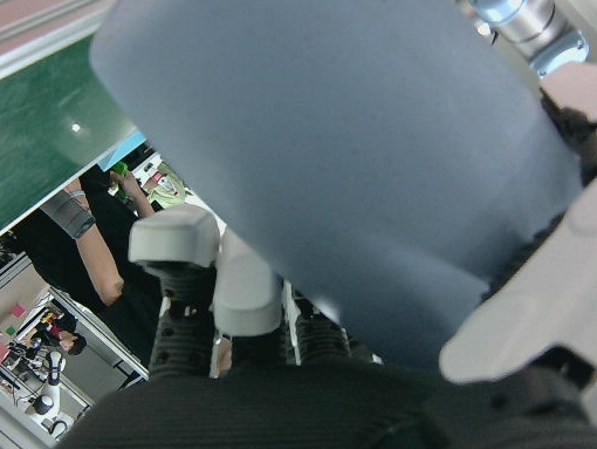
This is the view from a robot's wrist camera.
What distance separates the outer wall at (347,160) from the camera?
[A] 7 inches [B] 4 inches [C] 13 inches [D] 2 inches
[B] 4 inches
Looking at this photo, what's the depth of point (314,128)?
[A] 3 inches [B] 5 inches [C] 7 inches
[A] 3 inches
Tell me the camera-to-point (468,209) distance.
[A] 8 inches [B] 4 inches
[B] 4 inches
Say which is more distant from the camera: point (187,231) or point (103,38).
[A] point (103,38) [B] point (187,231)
[B] point (187,231)
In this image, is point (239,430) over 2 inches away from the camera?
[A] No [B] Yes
[B] Yes
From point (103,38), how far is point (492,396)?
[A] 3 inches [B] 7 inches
[A] 3 inches
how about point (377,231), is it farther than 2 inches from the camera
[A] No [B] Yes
[B] Yes
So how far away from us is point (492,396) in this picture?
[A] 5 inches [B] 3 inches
[B] 3 inches
